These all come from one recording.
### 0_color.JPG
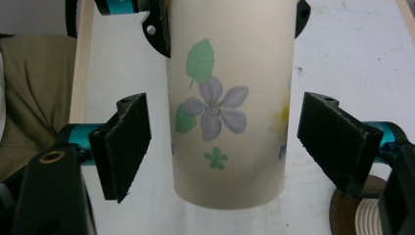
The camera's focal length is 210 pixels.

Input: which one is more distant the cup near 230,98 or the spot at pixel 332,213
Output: the spot at pixel 332,213
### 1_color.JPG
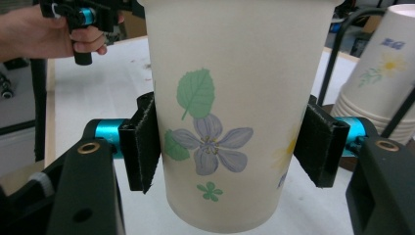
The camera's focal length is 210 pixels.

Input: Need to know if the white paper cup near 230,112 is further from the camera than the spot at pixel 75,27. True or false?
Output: false
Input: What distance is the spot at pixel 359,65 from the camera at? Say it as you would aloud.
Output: eight inches
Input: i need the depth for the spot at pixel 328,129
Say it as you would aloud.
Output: three inches
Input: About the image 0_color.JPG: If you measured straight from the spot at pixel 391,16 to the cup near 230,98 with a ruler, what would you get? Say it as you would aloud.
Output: eighteen inches
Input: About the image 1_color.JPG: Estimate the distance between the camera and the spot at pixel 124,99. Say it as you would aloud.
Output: thirteen inches
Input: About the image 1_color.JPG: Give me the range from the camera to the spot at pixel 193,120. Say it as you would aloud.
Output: three inches
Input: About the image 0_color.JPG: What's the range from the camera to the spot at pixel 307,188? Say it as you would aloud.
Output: nine inches
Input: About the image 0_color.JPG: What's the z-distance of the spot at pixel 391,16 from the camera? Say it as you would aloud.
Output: fifteen inches
